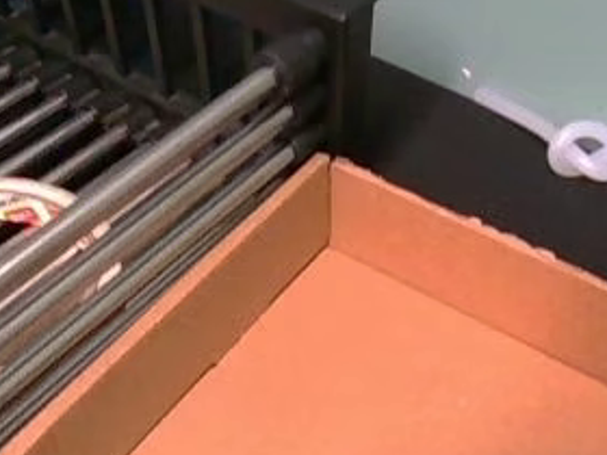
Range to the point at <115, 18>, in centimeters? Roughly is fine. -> approximately 34 cm
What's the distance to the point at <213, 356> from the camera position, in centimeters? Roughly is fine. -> approximately 27 cm
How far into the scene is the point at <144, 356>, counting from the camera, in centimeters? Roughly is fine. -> approximately 24 cm
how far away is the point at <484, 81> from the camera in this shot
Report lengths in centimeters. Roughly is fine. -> approximately 37 cm
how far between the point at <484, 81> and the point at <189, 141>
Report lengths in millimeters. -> approximately 179 mm
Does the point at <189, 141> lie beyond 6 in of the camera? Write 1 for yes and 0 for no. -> 1
